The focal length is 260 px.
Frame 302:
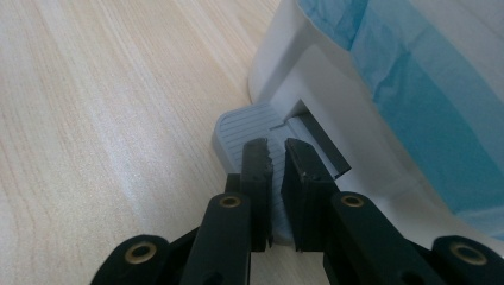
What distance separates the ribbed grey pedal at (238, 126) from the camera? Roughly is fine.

The estimated depth of the ribbed grey pedal at (238, 126) from the camera is 109 millimeters.

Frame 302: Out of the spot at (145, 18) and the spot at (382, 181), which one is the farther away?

Depth comparison of the spot at (145, 18) and the spot at (382, 181): the farther is the spot at (145, 18).

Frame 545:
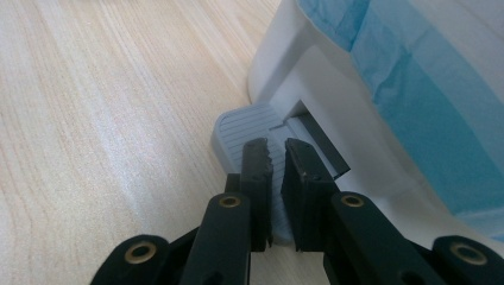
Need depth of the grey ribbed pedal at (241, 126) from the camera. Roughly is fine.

The grey ribbed pedal at (241, 126) lies at roughly 109 millimeters from the camera.

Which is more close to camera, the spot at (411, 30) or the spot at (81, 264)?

Between the spot at (411, 30) and the spot at (81, 264), the one that comes first in depth is the spot at (411, 30).

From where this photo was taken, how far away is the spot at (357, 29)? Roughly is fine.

The picture puts the spot at (357, 29) at a depth of 79 millimeters.

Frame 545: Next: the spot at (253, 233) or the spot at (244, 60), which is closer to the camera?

Between the spot at (244, 60) and the spot at (253, 233), the nearer to the camera turns out to be the spot at (253, 233).

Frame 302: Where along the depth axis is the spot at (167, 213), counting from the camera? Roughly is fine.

The camera is separated from the spot at (167, 213) by 103 millimeters.

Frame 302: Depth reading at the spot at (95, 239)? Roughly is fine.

The spot at (95, 239) has a depth from the camera of 88 millimeters.

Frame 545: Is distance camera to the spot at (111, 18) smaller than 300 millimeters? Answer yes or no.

yes

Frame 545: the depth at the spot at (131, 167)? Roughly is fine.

The picture puts the spot at (131, 167) at a depth of 106 millimeters.

